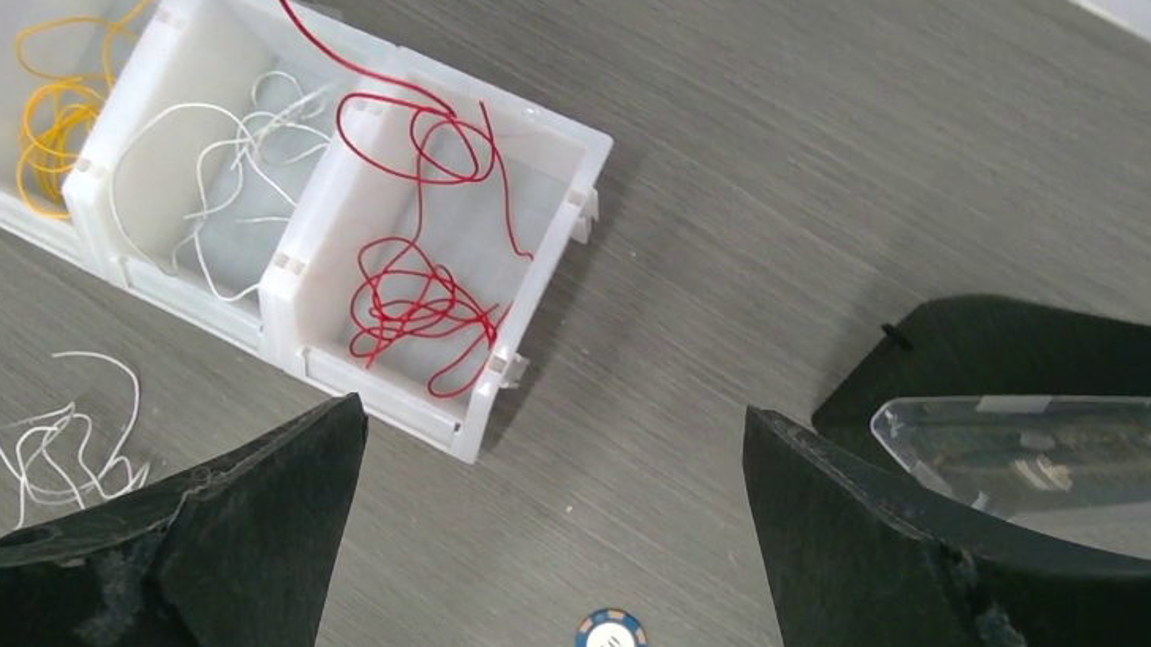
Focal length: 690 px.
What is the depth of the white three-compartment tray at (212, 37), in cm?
37.8
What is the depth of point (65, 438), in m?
0.424
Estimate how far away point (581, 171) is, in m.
0.335
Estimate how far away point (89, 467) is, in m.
0.420
